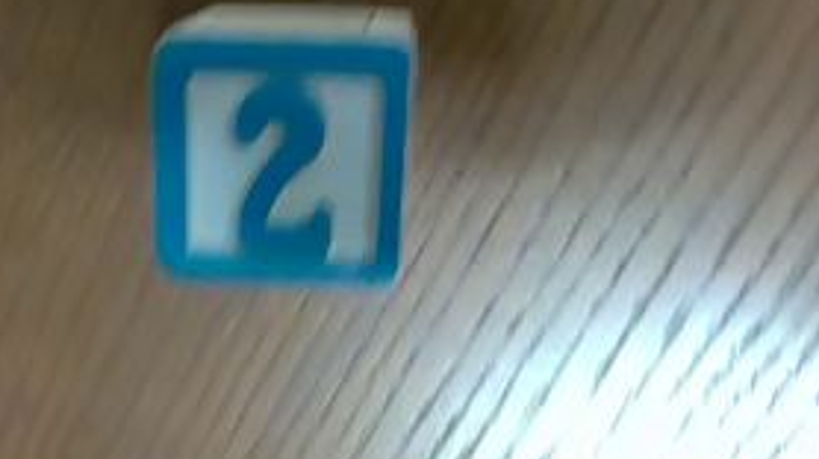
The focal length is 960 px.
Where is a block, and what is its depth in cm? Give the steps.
Position in the image: (278, 77)
Edges: (154, 145), (408, 145)
Apparent span = 408 - 154 = 254 px
True span: about 3.0 cm
Depth = focal length * true span / apparent span = 960 * 3.0 / 254 = 11.3 cm
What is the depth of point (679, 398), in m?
0.15
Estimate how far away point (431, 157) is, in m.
0.14
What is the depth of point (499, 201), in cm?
14.3
